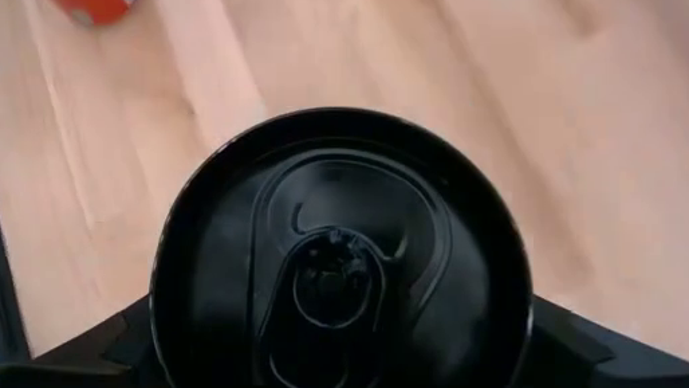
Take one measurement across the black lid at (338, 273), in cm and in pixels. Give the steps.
Actual size: about 6.0 cm
Opposite edges: (154, 273), (527, 273)
Size in pixels = 527 - 154 = 373 px
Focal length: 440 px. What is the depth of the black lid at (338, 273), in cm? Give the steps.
Distance from the camera = focal length * actual size / size in pixels = 440 * 6.0 / 373 = 7.1 cm
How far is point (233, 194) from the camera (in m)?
0.077
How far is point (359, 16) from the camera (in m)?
0.298
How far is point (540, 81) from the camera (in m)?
0.277
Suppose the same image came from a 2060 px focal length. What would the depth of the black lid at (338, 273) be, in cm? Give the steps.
Distance from the camera = focal length * actual size / size in pixels = 2060 * 6.0 / 373 = 33.1 cm
